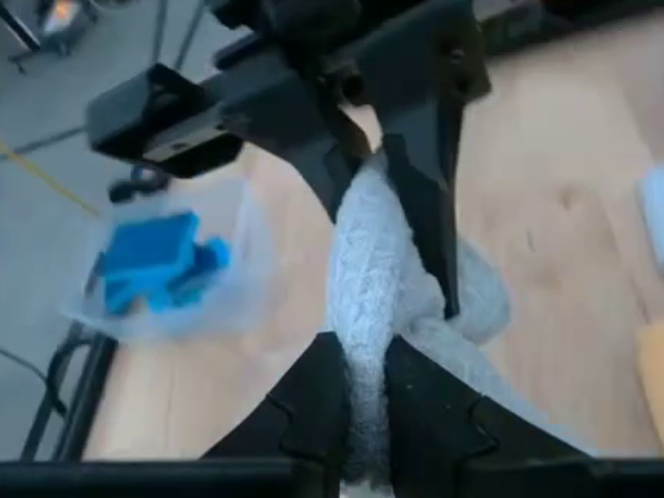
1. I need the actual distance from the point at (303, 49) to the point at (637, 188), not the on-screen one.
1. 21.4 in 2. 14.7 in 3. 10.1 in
2
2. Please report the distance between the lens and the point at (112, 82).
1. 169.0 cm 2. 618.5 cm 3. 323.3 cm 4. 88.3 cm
3
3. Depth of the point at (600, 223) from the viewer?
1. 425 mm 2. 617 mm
1
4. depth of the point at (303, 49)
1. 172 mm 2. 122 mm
1
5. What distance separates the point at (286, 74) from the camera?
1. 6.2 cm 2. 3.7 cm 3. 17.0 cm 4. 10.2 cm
3
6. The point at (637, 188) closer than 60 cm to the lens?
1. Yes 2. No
1
